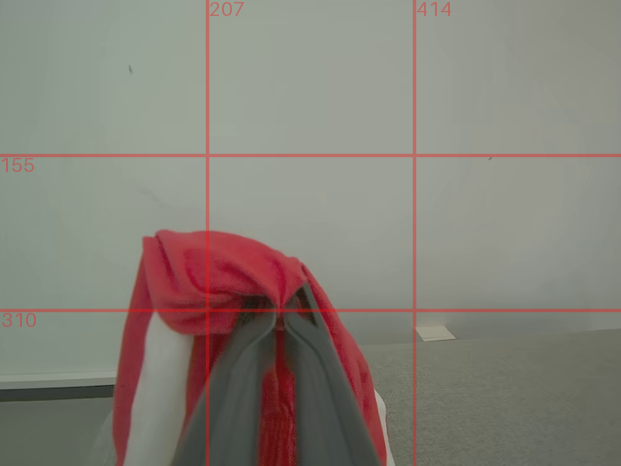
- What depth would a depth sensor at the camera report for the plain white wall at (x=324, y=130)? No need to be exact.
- 43 centimeters
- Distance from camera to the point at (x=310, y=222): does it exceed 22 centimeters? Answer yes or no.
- yes
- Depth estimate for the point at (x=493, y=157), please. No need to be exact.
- 49 centimeters
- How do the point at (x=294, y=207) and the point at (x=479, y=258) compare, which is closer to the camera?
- the point at (x=294, y=207)
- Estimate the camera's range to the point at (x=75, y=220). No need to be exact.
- 41 centimeters
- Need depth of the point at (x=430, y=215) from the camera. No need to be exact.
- 52 centimeters
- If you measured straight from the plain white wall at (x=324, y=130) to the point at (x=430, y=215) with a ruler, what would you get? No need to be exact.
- 22 centimeters
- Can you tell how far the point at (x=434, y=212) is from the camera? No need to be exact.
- 52 centimeters
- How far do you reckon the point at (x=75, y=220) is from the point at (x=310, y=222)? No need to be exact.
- 33 centimeters
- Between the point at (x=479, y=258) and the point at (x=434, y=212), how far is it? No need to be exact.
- 14 centimeters
